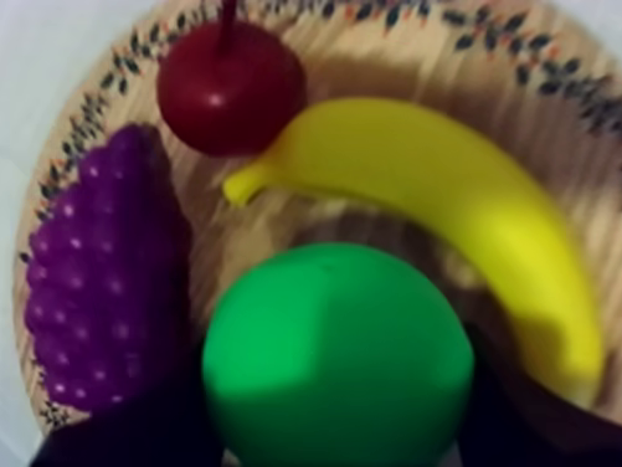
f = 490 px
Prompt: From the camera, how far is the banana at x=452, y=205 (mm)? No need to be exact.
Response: 130 millimetres

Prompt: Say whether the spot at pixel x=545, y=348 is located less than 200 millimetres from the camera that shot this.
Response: Yes

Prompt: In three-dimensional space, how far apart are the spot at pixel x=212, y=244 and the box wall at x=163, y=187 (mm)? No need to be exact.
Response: No box wall in view

